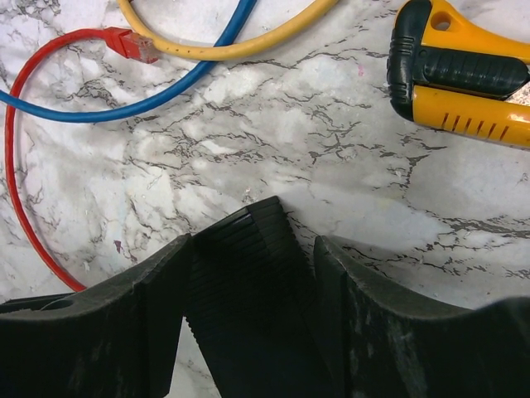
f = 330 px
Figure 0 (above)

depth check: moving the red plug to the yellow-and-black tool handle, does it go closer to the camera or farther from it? Closer
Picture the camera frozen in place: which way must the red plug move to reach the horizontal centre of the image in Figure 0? Right
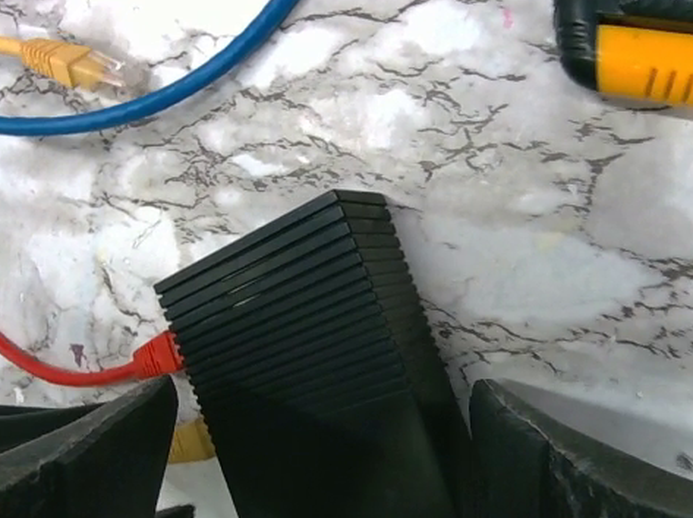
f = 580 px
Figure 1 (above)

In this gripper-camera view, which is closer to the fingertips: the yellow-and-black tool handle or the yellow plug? The yellow-and-black tool handle
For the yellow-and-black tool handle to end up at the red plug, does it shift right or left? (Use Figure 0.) Left
